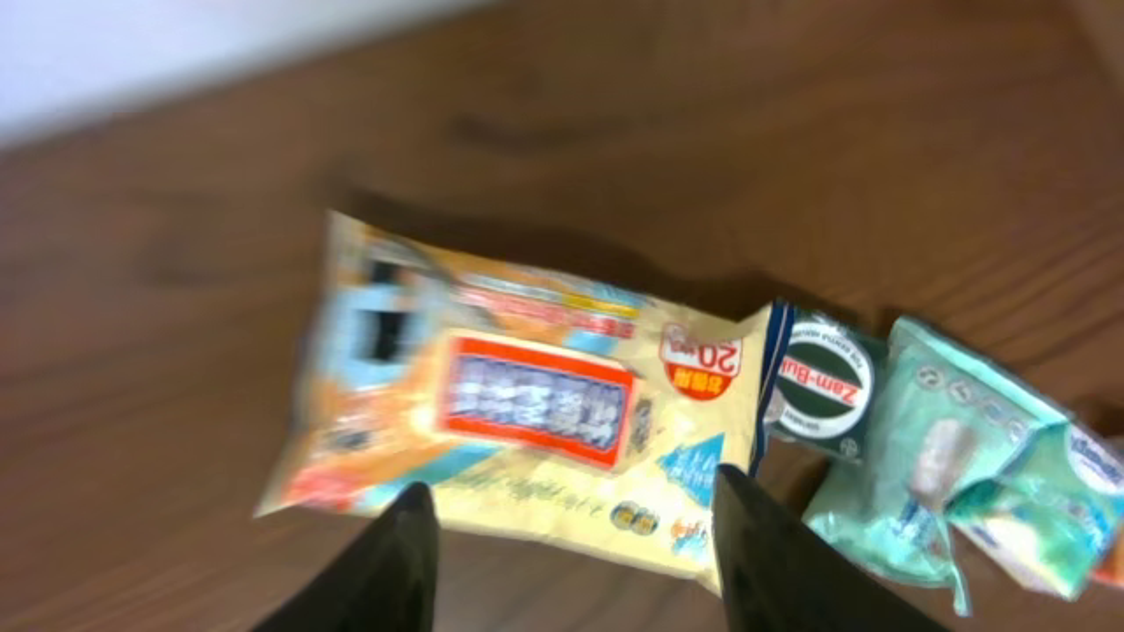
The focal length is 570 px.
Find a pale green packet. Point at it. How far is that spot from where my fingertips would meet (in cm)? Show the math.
Where the fingertips would meet: at (555, 522), depth ≈ 9.5 cm
Pale green packet: at (1037, 515), depth ≈ 26.6 cm
Forward = object depth − fingertip depth = 26.6 − 9.5 = 17.1 cm
Right of the fingertips ≈ 22.7 cm
Down from the fingertips ≈ 6.0 cm
Distance = √(forward² + right² + down²) = √(17.1² + 22.7² + 6.0²) = 29.0 cm
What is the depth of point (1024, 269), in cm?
32.9
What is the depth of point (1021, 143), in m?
0.35
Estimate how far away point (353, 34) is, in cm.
32.6
